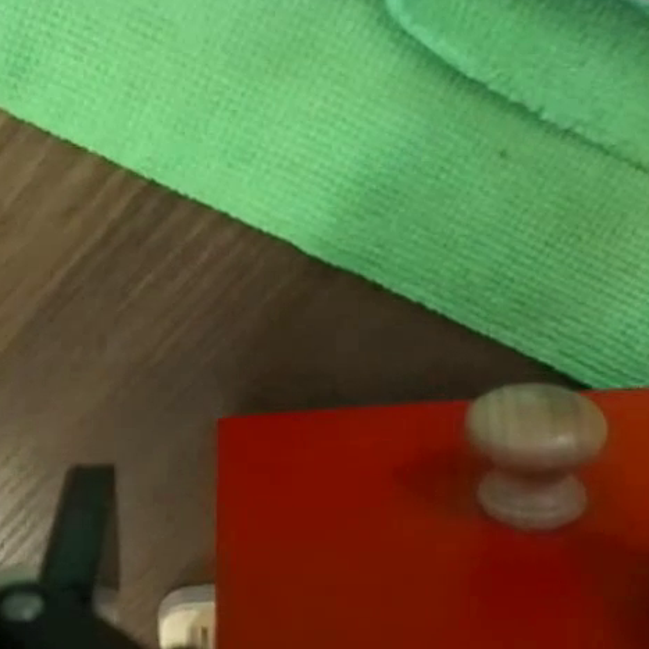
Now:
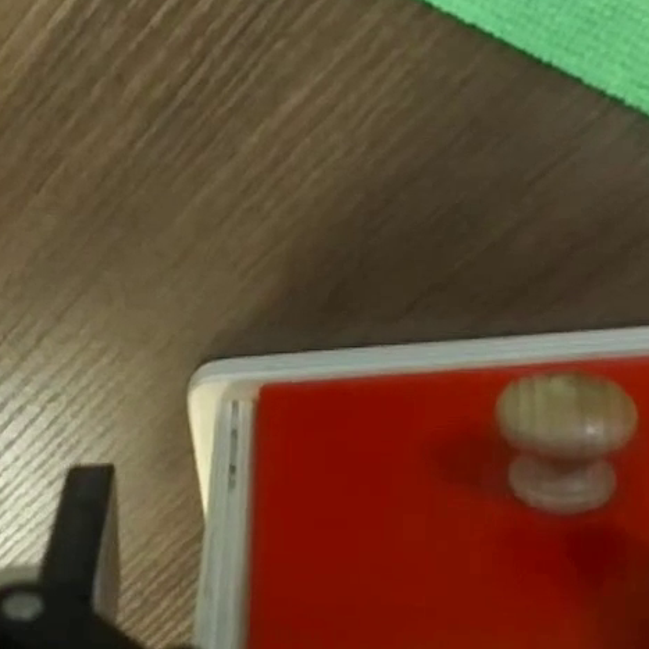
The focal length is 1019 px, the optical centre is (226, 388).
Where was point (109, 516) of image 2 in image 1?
on the gripper
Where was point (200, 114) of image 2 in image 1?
[174, 372]
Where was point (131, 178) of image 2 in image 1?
[108, 425]
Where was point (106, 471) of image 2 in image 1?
on the gripper
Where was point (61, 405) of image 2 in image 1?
hidden
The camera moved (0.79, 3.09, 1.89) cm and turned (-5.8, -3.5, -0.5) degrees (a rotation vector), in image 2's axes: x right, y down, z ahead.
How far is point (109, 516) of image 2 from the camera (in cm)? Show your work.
Same point in image 1: it moves with the camera, so can't triangulate
Depth by eye ≈ 14.1 cm
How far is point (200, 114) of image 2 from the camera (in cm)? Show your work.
Same point in image 1: (174, 372)
Lens distortion: small
With the camera's turn undone = (174, 372) rotated by (5.8, 3.5, 0.5) degrees = (237, 268)
Shift in y = 268 - 114 = 154 px
Pixels from centre = 268 - 388 = -120 px
Depth = (focal length · move down - pixels from centre · move ahead) / shift = (1019 · 3.09 - (-120) · 1.89) / 154 = (3148.71 - (-226.8)) / 154 = 3375.51 / 154 = 21.9 cm
